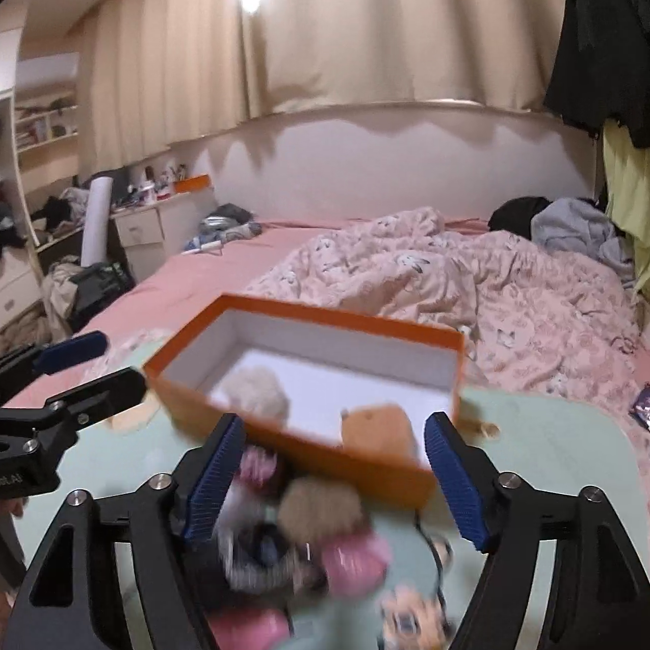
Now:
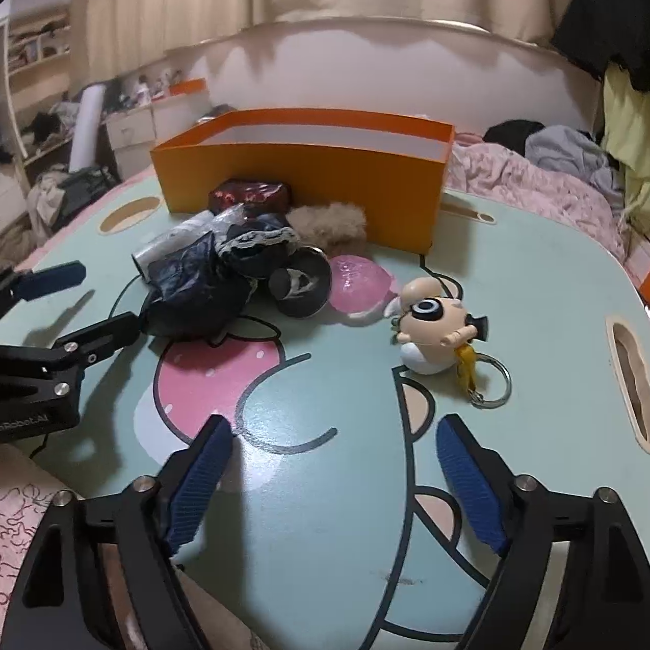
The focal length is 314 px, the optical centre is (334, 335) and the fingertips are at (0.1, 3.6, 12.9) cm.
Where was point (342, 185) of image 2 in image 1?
[342, 463]
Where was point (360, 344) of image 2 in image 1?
[357, 623]
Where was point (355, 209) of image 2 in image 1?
[352, 496]
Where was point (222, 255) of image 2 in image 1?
[229, 579]
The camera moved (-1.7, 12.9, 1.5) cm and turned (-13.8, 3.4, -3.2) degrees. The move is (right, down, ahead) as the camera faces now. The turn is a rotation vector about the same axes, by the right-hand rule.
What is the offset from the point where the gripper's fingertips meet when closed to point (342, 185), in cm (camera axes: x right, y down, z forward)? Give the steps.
Same point in image 1: (342, 463)
Lens distortion: too large to triangulate
Depth ≈ 17.8 cm
Right of the camera ≈ 0.5 cm
Down from the camera ≈ -9.3 cm
From the fingertips = (right, down, depth) − fingertips = (0.5, -9.3, 17.8) − (0.1, 3.6, 12.9) = (0.4, -12.9, 4.9) cm
Between the fingers? no
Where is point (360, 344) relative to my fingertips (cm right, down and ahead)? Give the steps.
Same point in image 1: (357, 623)
Lens distortion: too large to triangulate
Depth ≈ 15.2 cm
Right of the camera = (x − centre x) × depth / focal length = (360 − 334) × 15.2 / 314 = 1.3 cm
Down from the camera = (y − centre y) × depth / focal length = (344 − 335) × 15.2 / 314 = 0.4 cm
From the fingertips = (right, down, depth) − fingertips = (1.3, 0.4, 15.2) − (0.1, 3.6, 12.9) = (1.2, -3.2, 2.3) cm
Between the fingers? no
